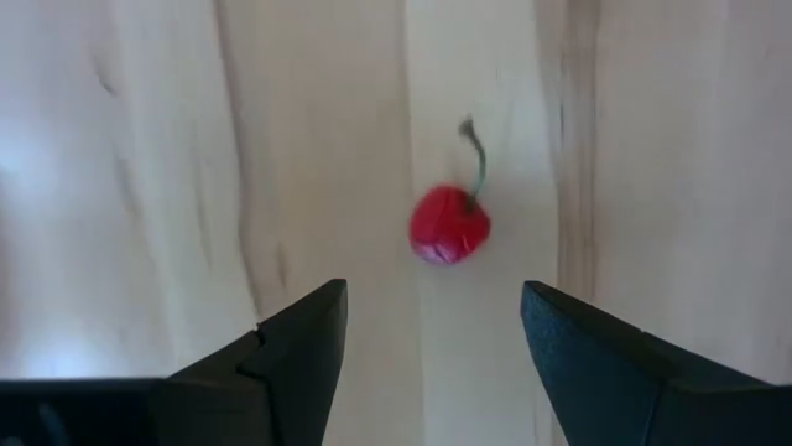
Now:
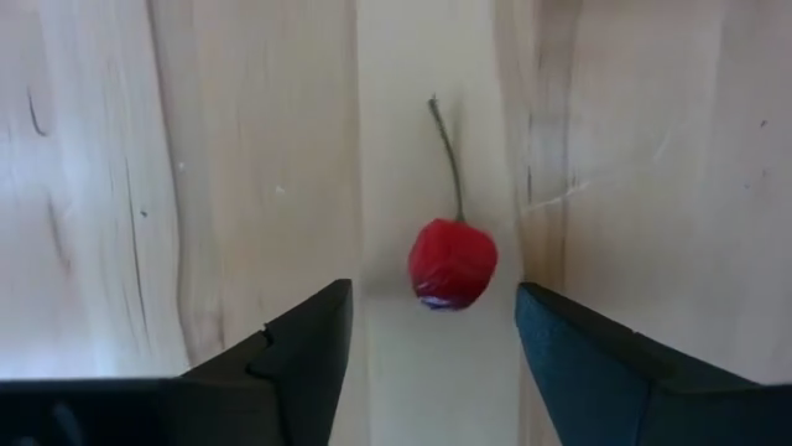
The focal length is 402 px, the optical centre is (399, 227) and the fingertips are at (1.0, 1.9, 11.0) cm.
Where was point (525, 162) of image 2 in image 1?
[558, 102]
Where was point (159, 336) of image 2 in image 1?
[222, 273]
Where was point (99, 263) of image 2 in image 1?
[165, 210]
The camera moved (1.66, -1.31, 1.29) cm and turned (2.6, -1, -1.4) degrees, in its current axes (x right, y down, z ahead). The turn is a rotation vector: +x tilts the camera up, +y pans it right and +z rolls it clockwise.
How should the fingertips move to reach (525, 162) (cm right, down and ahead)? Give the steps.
In image 1: (558, 102)
Lens distortion: small
Without the rotation = (558, 102) rotated by (-2.6, 1, 1.4) degrees = (567, 125)
Disparity in x = 567 - 525 = 42 px
Pixels from centre = 567 - 399 = 168 px
Depth = (focal length * move right - pixels from centre * move ahead) / disparity = (402 * 1.66 - 168 * 1.29) / 42 = (667.32 - 216.72) / 42 = 450.6 / 42 = 10.7 cm
Right of the camera = (x - centre x) * depth / focal length = (525 - 399) * 10.7 / 402 = 3.4 cm
Down from the camera = (y - centre y) * depth / focal length = (162 - 227) * 10.7 / 402 = -1.7 cm
From the fingertips = (right, down, depth) - fingertips = (3.4, -1.7, 10.7) - (1.0, 1.9, 11.0) = (2.4, -3.6, -0.3) cm
Is that point where the fingertips would close? no
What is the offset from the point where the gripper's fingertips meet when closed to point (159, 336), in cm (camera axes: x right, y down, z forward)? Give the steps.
In image 1: (222, 273)
Lens distortion: small
Without the rotation = (222, 273) rotated by (-2.6, 1, 1.4) degrees = (228, 287)
Disparity in x = 228 - 159 = 69 px
Pixels from centre = 228 - 399 = -171 px
Depth = (focal length * move right - pixels from centre * move ahead) / disparity = (402 * 1.66 - (-171) * 1.29) / 69 = (667.32 - (-220.59)) / 69 = 887.91 / 69 = 12.9 cm
Right of the camera = (x - centre x) * depth / focal length = (159 - 399) * 12.9 / 402 = -7.7 cm
Down from the camera = (y - centre y) * depth / focal length = (336 - 227) * 12.9 / 402 = 3.5 cm
From the fingertips = (right, down, depth) - fingertips = (-7.7, 3.5, 12.9) - (1.0, 1.9, 11.0) = (-8.7, 1.6, 1.9) cm
Is that point where the fingertips would close? no
